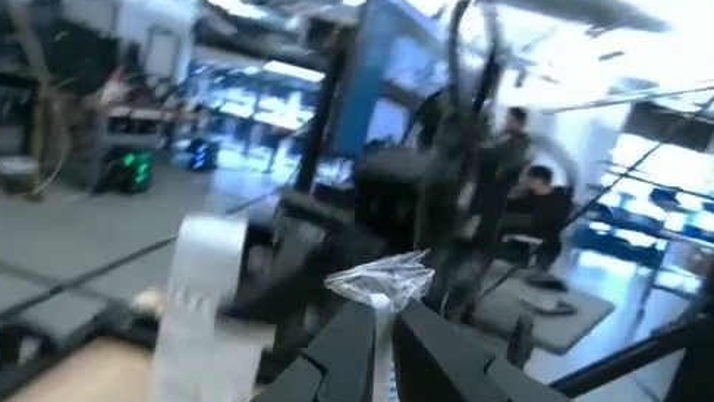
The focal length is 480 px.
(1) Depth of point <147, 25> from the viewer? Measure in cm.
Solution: About 472.4 centimeters from the camera.
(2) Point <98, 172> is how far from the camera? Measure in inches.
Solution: Roughly 159.5 inches.
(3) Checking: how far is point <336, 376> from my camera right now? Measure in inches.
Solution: 2.6 inches or so.
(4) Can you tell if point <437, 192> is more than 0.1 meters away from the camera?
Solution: yes
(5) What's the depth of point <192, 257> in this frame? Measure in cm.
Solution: 41.7 centimeters.
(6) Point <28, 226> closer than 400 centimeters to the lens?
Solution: yes
